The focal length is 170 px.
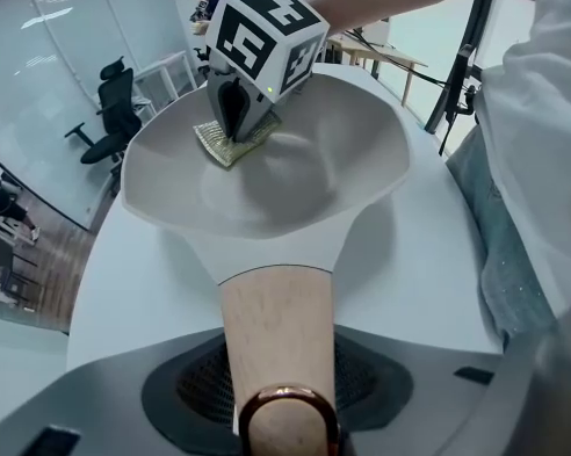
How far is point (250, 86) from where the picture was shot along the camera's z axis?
172mm

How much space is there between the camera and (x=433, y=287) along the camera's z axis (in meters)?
0.159

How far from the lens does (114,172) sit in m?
1.400

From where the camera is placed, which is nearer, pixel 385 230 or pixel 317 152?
pixel 385 230

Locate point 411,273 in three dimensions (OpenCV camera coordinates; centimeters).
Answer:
(13.9, 4.8, 16.8)

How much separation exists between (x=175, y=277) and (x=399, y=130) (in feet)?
0.984

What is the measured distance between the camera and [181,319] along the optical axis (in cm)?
15.0

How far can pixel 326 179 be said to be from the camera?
0.764ft

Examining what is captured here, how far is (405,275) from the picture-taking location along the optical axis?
167 mm

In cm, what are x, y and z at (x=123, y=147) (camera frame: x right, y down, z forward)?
(-152.3, -80.1, 121.3)

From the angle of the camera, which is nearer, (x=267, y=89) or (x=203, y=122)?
(x=267, y=89)

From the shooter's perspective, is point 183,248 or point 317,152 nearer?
point 183,248

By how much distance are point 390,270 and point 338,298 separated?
2.61 inches

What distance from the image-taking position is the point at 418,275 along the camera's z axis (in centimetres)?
16.6

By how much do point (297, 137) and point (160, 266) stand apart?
0.274 meters

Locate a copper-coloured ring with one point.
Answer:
(288, 403)

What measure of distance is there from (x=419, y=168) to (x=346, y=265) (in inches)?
8.58

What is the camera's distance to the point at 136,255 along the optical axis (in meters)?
0.184
